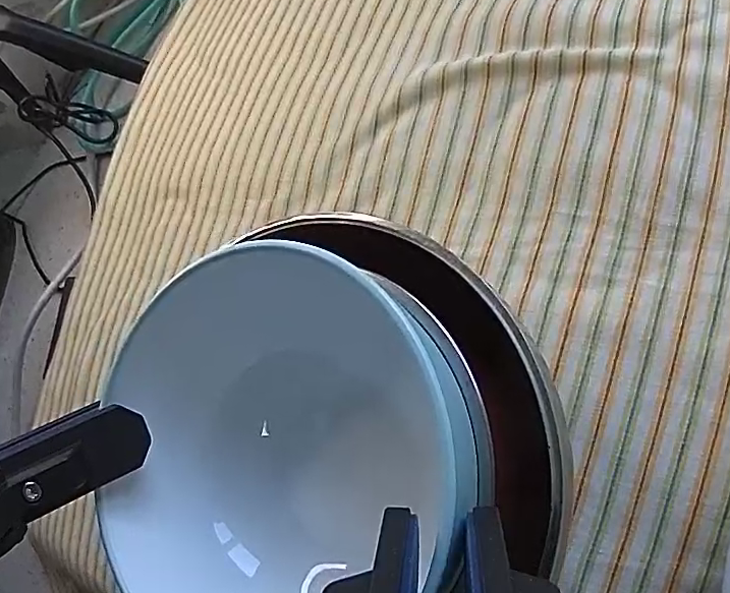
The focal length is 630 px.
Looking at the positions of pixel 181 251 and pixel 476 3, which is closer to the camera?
pixel 476 3

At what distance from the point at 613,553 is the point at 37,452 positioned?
0.170 meters

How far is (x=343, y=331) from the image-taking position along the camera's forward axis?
0.491 feet

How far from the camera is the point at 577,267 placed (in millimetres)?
205

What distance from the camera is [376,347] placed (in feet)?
0.478

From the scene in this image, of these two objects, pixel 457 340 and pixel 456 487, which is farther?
pixel 457 340

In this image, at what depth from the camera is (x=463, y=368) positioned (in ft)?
0.449

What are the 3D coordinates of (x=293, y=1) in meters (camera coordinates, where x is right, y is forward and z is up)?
(-0.043, 0.327, 0.167)

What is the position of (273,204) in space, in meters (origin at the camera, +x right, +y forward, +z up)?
(-0.042, 0.285, 0.042)

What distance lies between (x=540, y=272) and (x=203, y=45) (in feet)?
0.857

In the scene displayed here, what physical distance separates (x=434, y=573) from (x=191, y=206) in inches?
9.87

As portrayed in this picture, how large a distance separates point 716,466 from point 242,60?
0.303 meters

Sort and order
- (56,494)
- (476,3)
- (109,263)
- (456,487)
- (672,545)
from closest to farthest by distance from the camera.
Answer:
(456,487) < (56,494) < (672,545) < (476,3) < (109,263)

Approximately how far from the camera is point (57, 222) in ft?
1.483

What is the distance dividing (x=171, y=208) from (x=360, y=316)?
0.215m

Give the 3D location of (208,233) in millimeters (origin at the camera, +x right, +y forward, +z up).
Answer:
(-77, 303, 32)

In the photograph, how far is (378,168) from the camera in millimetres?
257

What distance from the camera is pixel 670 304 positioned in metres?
0.185

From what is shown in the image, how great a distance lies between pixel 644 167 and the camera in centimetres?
20.0

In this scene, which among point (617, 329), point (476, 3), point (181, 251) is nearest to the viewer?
point (617, 329)

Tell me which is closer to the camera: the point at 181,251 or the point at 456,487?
the point at 456,487

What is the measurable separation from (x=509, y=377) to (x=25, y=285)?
1.435 ft

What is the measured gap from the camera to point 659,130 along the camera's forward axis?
0.661 ft
